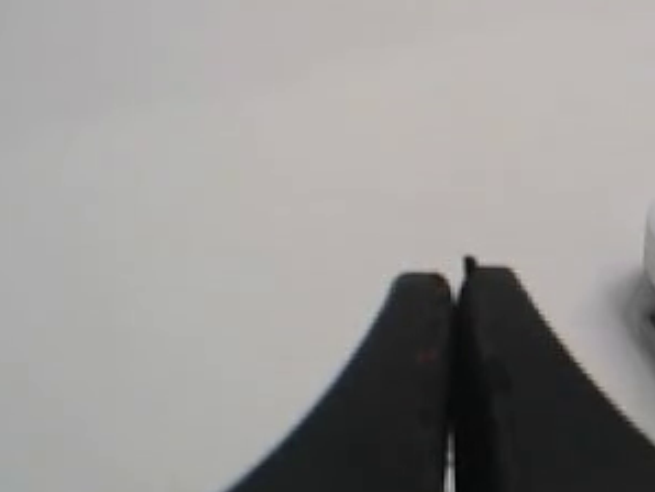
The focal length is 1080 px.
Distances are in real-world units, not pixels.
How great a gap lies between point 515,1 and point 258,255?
198 mm

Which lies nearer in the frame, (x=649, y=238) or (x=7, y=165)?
(x=649, y=238)

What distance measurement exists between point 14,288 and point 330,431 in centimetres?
34.7

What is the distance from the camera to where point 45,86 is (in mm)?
525

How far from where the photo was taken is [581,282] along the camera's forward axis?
357 mm

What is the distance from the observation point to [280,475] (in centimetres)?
8.0

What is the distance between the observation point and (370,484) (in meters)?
0.078

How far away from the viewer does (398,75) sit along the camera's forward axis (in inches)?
18.71

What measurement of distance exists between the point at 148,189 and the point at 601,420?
0.373m

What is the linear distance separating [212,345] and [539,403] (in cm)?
28.9

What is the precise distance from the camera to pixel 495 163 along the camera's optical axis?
16.27 inches

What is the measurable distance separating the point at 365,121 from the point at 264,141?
0.141 ft

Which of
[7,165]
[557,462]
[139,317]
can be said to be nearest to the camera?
[557,462]

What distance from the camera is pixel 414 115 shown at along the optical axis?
17.67 inches

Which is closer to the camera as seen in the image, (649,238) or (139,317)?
(649,238)

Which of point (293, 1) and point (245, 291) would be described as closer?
point (245, 291)

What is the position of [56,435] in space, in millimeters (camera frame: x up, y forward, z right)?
(-57, 358, -82)

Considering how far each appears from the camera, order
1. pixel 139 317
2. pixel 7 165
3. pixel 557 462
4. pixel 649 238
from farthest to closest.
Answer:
1. pixel 7 165
2. pixel 139 317
3. pixel 649 238
4. pixel 557 462

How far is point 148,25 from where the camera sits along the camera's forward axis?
0.556 meters

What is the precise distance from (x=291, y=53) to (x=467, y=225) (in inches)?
6.31

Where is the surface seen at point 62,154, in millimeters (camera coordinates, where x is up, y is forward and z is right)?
(40, 478, -112)

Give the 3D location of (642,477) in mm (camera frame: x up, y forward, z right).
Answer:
(-16, 78, 22)

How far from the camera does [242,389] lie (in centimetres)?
35.5
